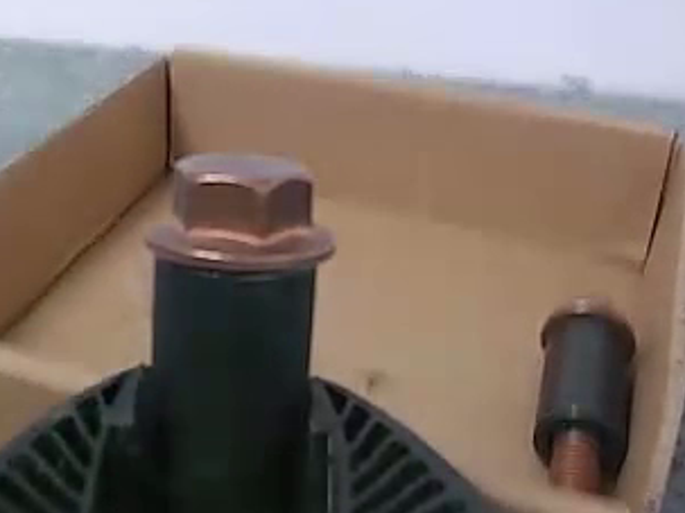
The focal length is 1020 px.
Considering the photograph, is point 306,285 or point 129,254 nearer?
point 306,285

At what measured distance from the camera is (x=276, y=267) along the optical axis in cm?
10.1

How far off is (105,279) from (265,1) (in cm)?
19.4

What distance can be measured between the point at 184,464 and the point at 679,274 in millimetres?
139

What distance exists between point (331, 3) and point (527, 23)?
0.263 feet

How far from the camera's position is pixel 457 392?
0.778 ft

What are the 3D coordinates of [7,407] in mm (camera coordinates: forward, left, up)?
(181, 60, -27)

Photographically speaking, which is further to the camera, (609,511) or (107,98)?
(107,98)

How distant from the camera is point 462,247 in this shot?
0.292 meters

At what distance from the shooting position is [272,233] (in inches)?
4.02

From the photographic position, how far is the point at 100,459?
102 mm

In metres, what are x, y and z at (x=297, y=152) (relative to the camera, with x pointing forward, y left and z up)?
(0.305, 0.014, 0.031)

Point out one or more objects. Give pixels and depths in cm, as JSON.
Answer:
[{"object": "black sleeve", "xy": [231, 369], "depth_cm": 10.4}]

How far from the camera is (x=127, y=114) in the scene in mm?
286

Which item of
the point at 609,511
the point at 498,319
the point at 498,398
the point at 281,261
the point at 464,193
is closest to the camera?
the point at 281,261

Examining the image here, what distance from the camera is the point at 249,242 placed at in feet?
0.332

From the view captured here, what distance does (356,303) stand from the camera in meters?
0.265
